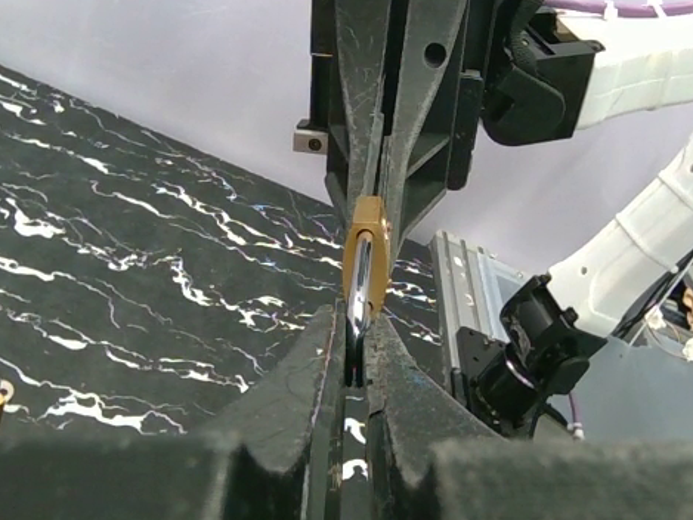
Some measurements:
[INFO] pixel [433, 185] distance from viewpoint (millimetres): 267
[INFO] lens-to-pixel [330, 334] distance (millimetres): 124
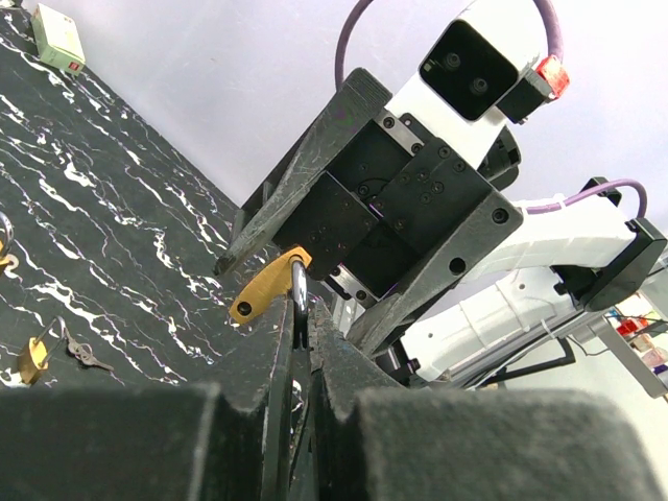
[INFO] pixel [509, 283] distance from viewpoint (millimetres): 537
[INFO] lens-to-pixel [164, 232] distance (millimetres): 607
